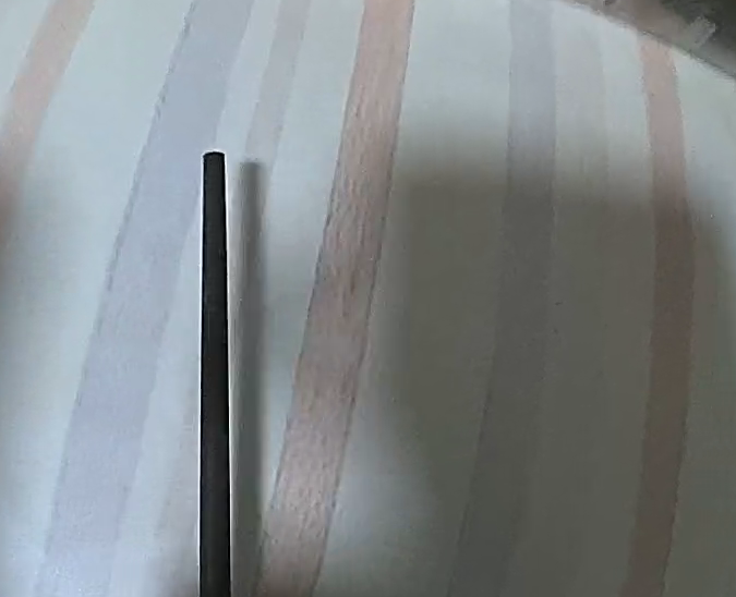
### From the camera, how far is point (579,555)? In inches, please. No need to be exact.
5 inches

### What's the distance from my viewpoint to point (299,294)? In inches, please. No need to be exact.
5 inches

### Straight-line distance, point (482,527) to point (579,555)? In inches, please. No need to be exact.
1 inch

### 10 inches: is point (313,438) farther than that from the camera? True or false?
False

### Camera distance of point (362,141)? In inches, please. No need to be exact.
6 inches

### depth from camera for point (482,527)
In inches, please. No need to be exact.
5 inches

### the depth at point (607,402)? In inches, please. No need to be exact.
5 inches

